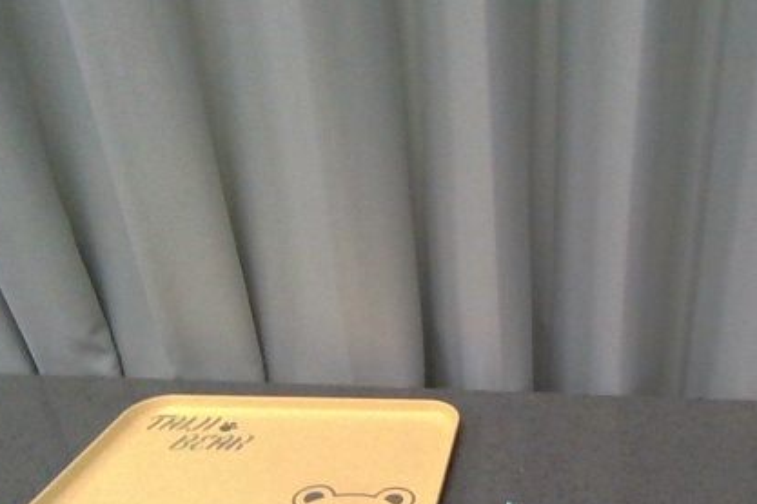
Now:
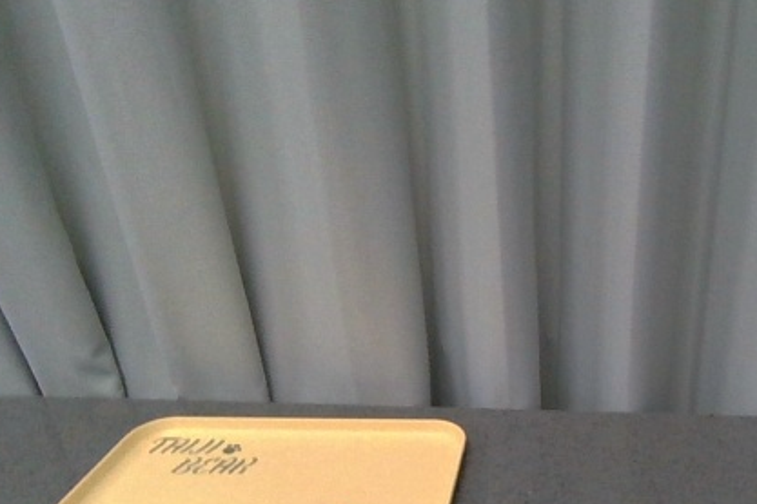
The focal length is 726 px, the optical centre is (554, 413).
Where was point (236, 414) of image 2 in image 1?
[233, 393]
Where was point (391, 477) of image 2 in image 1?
[385, 455]
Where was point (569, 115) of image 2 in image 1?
[563, 101]
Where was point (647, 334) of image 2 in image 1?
[638, 319]
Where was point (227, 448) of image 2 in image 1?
[224, 426]
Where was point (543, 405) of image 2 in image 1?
[536, 387]
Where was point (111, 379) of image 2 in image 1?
[108, 359]
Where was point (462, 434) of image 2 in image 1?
[455, 414]
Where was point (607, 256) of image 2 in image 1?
[599, 241]
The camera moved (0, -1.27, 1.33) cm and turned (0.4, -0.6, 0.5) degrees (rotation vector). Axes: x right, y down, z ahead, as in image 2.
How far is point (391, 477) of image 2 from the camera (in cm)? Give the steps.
Same point in image 1: (385, 455)
Lens distortion: small
With the camera's turn undone = (385, 455) rotated by (-0.4, 0.6, -0.5) degrees = (393, 461)
Shift in y = 461 − 477 = -16 px
Pixels from centre = 461 − 413 = 48 px
Depth = (focal length × move down − pixels from centre × move ahead) ÷ shift = (726 × (-1.27) − 48 × 1.33) ÷ (-16) = (-922.02 − 63.84) ÷ (-16) = -985.86 ÷ (-16) = 61.6 cm
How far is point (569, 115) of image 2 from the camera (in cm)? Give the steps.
Same point in image 1: (563, 101)
Lens distortion: small
With the camera's turn undone = (563, 101) rotated by (-0.4, 0.6, -0.5) degrees = (568, 107)
Shift in y = 107 − 115 = -8 px, too small to triangulate
Depth by eye ≈ 61.6 cm
